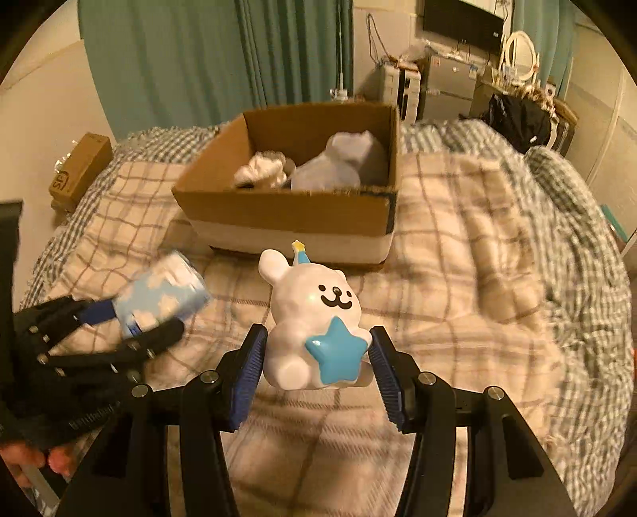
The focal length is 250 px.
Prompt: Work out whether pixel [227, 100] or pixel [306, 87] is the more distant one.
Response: pixel [306, 87]

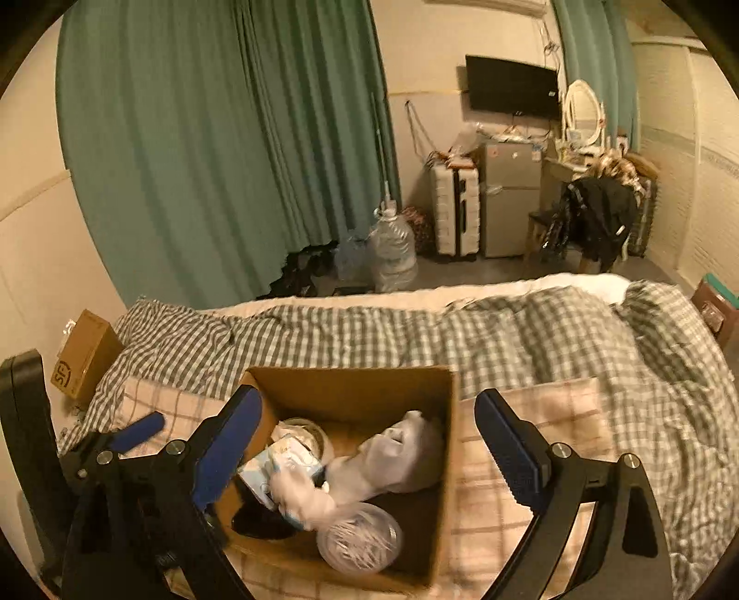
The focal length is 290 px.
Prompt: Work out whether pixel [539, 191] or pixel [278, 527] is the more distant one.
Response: pixel [539, 191]

